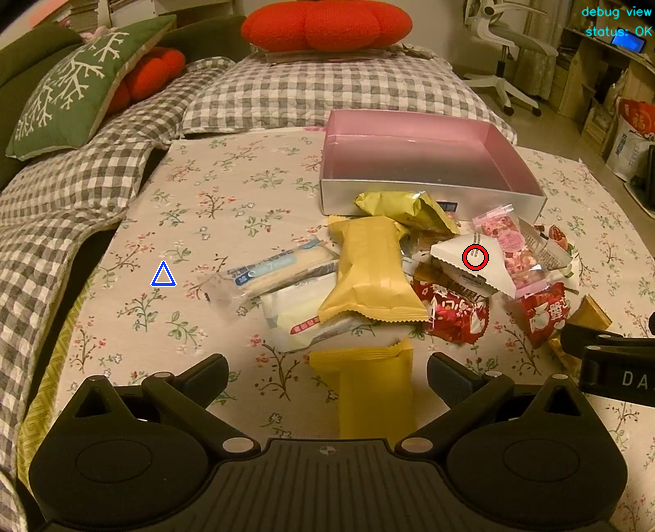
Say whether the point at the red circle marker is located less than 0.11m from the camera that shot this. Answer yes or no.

No.

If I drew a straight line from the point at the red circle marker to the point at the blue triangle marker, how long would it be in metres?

0.289m.

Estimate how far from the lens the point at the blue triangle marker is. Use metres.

0.282m.

